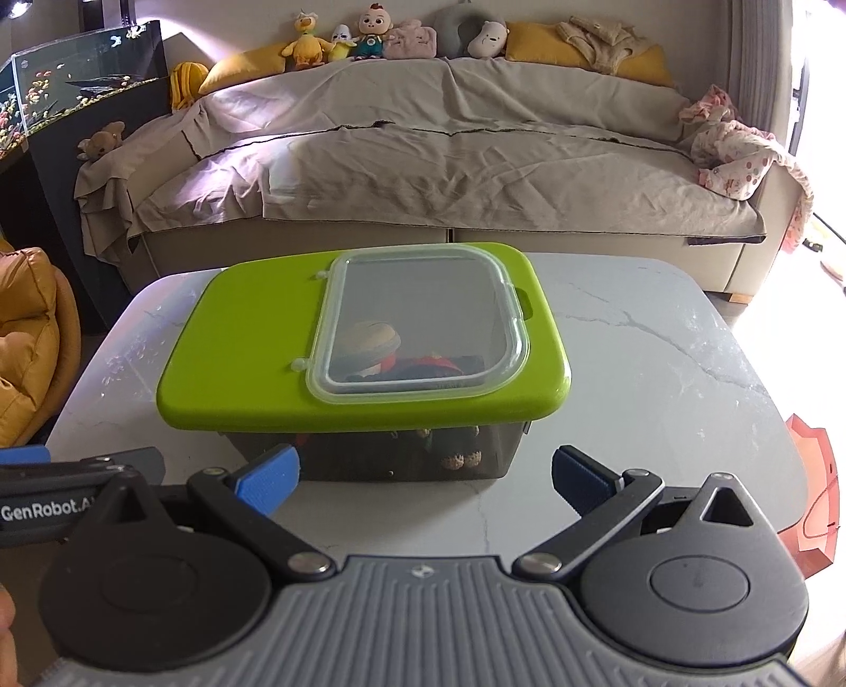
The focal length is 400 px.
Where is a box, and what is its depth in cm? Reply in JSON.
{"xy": [401, 363], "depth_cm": 31.4}
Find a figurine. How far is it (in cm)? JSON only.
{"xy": [306, 51], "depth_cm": 119.6}
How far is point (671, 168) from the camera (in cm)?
101.2
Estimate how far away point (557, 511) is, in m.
0.363
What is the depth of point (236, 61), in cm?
118.0
